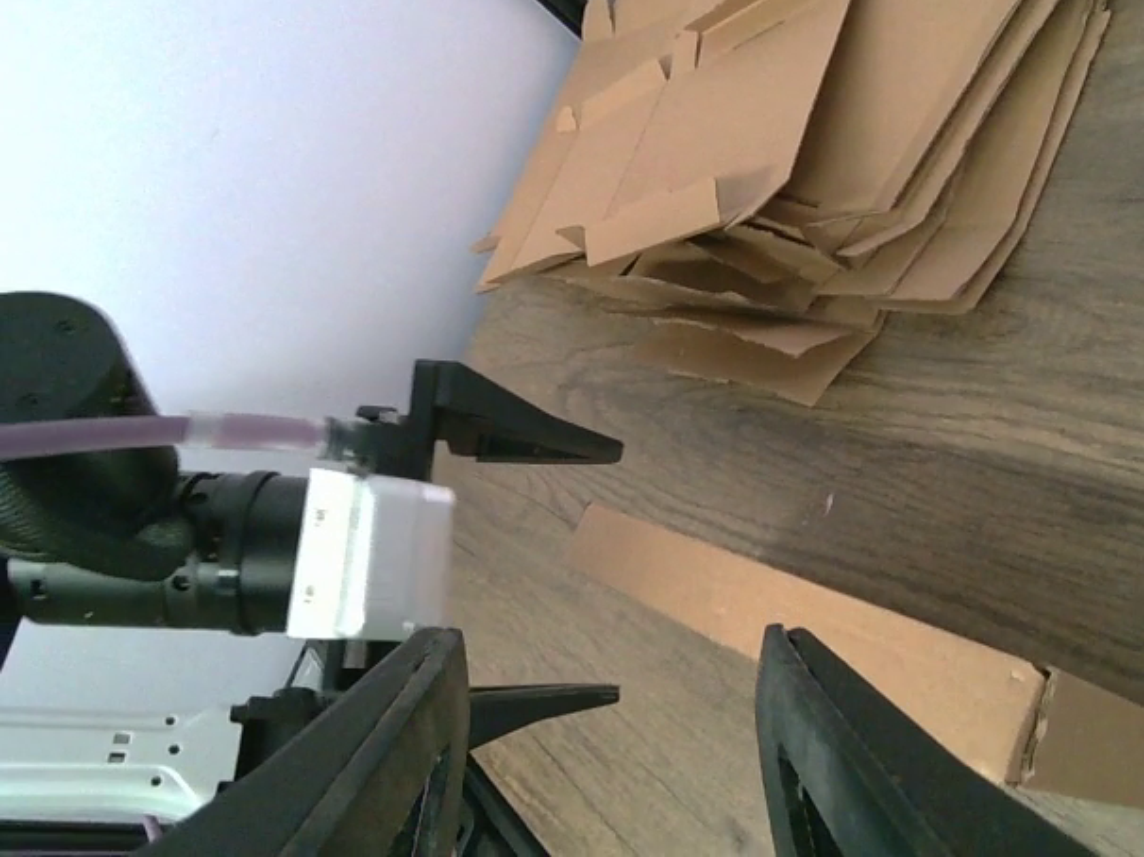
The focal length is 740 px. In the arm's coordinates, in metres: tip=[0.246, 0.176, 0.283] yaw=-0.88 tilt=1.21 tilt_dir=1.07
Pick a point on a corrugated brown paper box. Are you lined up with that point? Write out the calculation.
Corrugated brown paper box: at (1029, 725)
Where the gripper would land if it went straight down: (1053, 794)
Error right in the picture ≈ 0.006 m (measured parallel to the ground, though from here the point appears left of the landing spot)
Error up in the picture ≈ 0.013 m
Picture right, in the arm's axes = (cos(yaw), sin(yaw)) = (cos(-0.88), sin(-0.88)) = (0.637, -0.771)
Picture up, in the arm's axes = (-sin(yaw), cos(yaw)) = (0.771, 0.637)
Move = error right × picture right + error up × picture up = 0.006 × (0.637, -0.771) + 0.013 × (0.771, 0.637) = (0.014, 0.004) m
Target = tip + move = (0.246, 0.176) + (0.014, 0.004) = (0.260, 0.180) m
Distance to move = √(0.014² + 0.004²) = 0.015 m
Lined up (within 0.02 m)? 0.015 < 0.02, so yes
